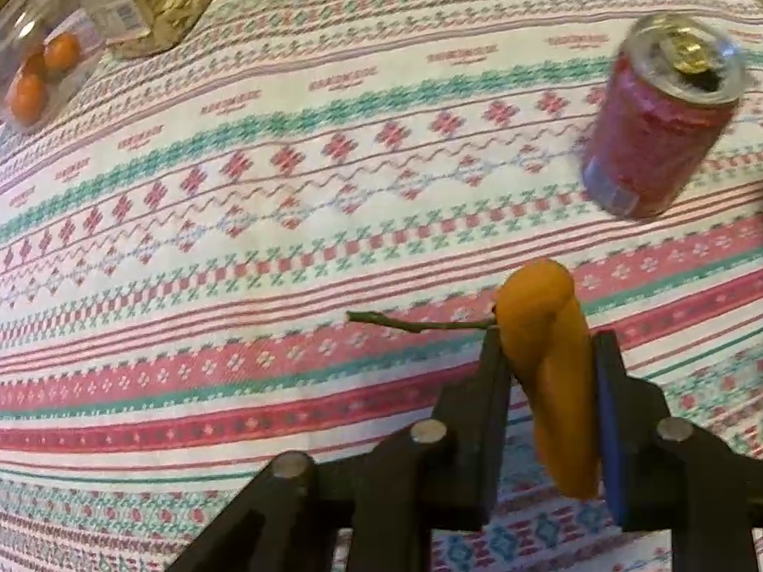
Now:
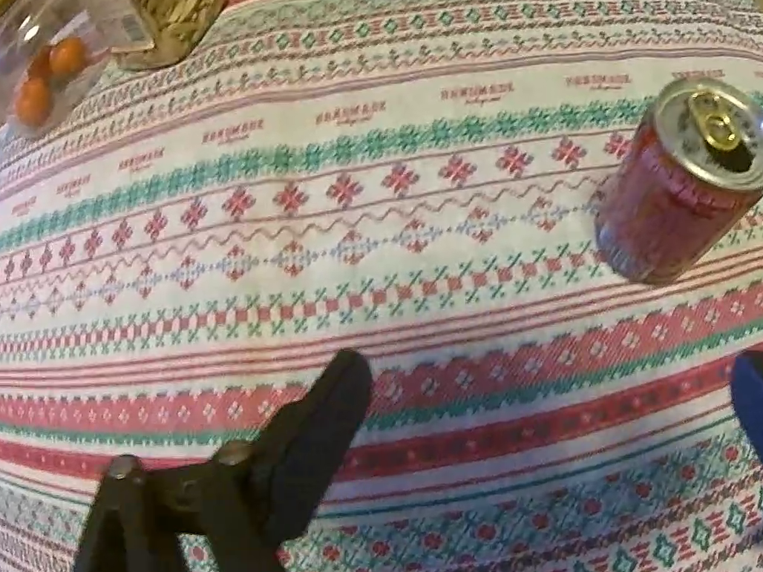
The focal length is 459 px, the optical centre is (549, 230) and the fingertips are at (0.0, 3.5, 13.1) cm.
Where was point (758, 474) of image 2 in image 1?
[758, 404]
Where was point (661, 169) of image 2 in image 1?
[636, 92]
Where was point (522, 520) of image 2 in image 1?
[524, 456]
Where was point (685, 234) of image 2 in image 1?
[664, 157]
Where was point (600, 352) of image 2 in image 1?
[591, 284]
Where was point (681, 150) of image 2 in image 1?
[653, 73]
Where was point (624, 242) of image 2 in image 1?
[608, 175]
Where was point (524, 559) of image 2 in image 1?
[528, 497]
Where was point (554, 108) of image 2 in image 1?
[537, 65]
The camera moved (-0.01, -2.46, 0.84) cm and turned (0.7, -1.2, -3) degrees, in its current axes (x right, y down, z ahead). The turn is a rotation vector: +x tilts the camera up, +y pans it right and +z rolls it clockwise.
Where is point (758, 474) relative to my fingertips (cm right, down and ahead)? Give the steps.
Match in image 1: (758, 404)
Lens distortion: too large to triangulate
Depth ≈ 17.0 cm
Right of the camera ≈ 9.5 cm
Down from the camera ≈ 11.1 cm
From the fingertips = (right, down, depth) - fingertips = (9.5, 11.1, 17.0) - (0.0, 3.5, 13.1) = (9.5, 7.6, 3.9) cm
Between the fingers? no
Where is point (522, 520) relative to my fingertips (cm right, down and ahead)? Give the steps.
Match in image 1: (524, 456)
Lens distortion: too large to triangulate
Depth ≈ 15.2 cm
Right of the camera ≈ -1.1 cm
Down from the camera ≈ 11.3 cm
From the fingertips = (right, down, depth) - fingertips = (-1.1, 11.3, 15.2) - (0.0, 3.5, 13.1) = (-1.1, 7.8, 2.1) cm
Between the fingers? no
